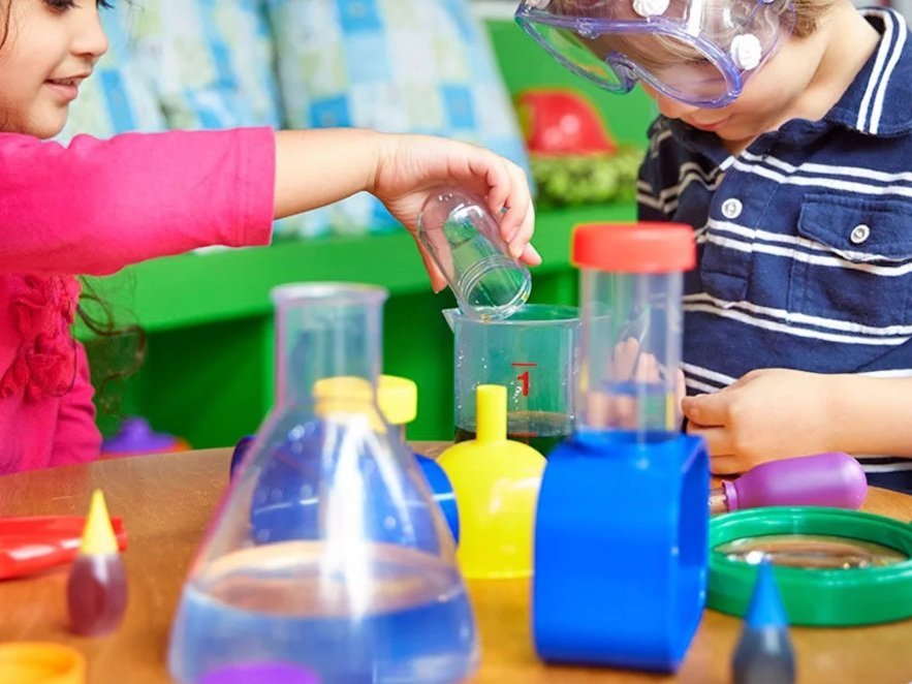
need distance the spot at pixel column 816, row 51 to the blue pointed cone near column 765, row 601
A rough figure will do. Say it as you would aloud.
Sixty-two centimetres.
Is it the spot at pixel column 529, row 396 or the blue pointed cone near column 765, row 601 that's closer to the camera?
The blue pointed cone near column 765, row 601.
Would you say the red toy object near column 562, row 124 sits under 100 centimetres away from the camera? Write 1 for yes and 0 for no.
0
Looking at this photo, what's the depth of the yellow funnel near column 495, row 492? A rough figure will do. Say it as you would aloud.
Ninety-six centimetres.
